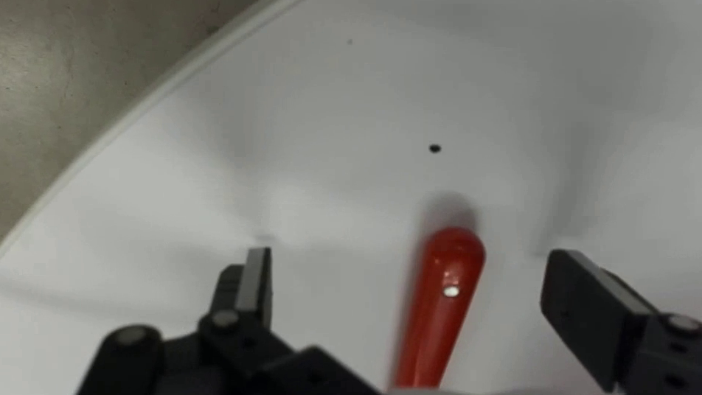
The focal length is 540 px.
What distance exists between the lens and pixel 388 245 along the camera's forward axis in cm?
16.7

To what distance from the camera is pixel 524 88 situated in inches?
5.59

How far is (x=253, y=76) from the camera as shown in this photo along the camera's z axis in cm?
13.7

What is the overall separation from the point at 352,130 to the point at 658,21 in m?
0.076

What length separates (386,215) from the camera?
6.33 inches

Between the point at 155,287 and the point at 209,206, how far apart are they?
0.125 feet

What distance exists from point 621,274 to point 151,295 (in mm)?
150

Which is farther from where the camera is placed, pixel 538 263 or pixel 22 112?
pixel 22 112

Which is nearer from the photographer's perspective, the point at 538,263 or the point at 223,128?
the point at 223,128

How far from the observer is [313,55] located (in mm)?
135

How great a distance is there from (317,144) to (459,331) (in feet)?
0.242

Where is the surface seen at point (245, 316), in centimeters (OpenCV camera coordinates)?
(-2.3, 2.6, 11.6)

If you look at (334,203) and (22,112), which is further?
(22,112)

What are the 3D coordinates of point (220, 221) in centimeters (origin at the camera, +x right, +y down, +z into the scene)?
(-3.9, 0.7, 16.0)

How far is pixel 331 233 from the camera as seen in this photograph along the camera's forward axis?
6.44 inches

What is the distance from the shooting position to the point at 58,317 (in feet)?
0.583

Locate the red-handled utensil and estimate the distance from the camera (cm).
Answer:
[440, 323], 16.4 cm

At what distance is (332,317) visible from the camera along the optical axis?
0.182 metres
